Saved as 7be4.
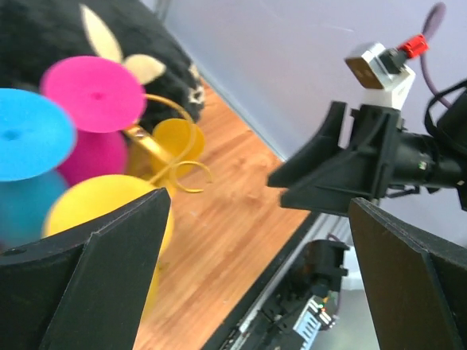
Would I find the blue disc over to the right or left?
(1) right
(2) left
(2)
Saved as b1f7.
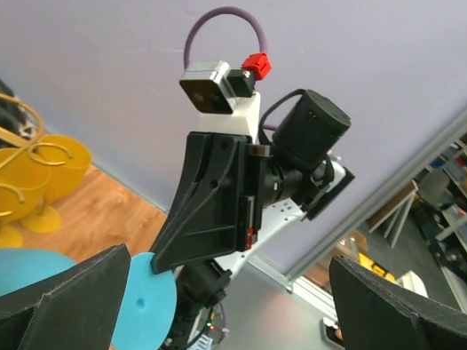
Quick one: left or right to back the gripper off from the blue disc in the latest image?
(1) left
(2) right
(2)
